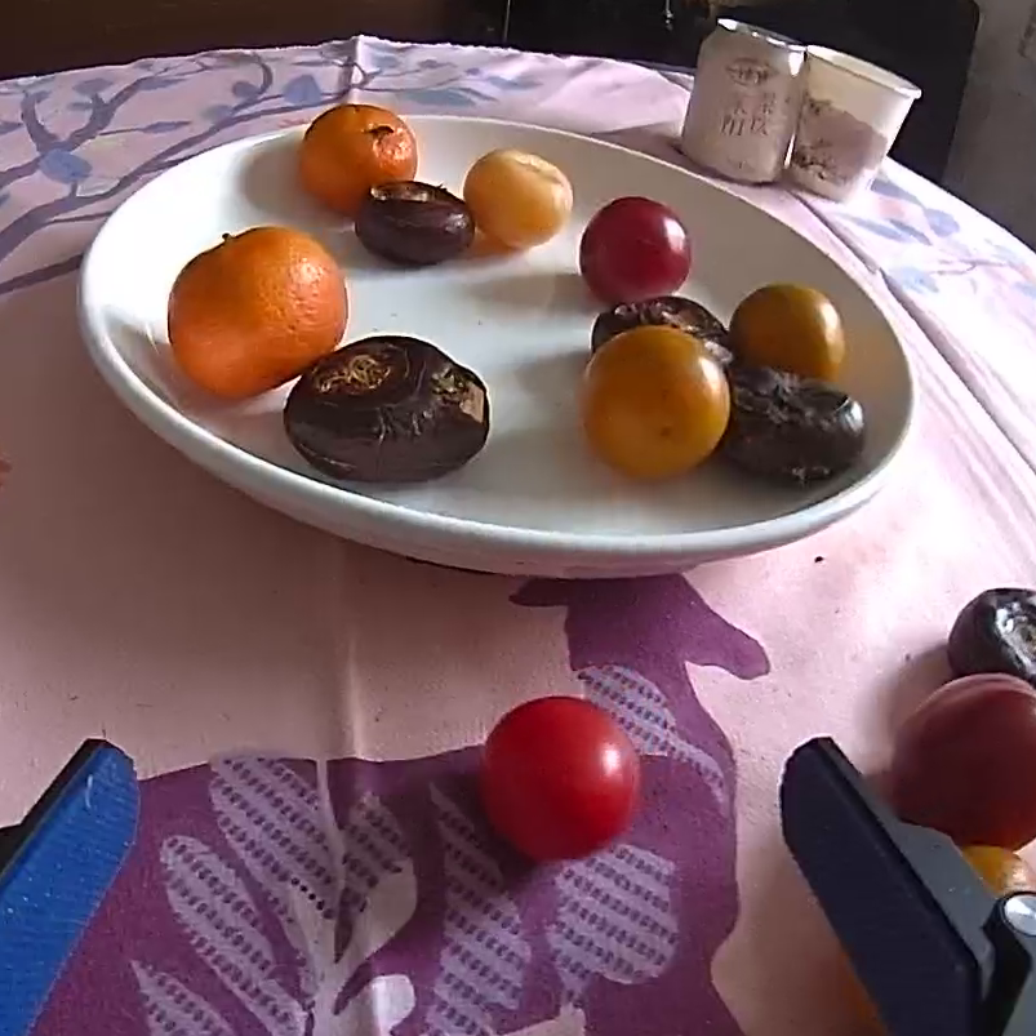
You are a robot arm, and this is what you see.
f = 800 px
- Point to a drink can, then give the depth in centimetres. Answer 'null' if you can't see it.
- x=748, y=97, 37 centimeters
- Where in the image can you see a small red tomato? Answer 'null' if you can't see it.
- x=559, y=778
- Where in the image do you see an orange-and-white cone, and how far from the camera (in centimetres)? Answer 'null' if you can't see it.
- null
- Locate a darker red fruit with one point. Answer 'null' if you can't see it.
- x=981, y=761
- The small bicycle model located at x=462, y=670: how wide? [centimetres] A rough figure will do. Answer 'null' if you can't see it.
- null
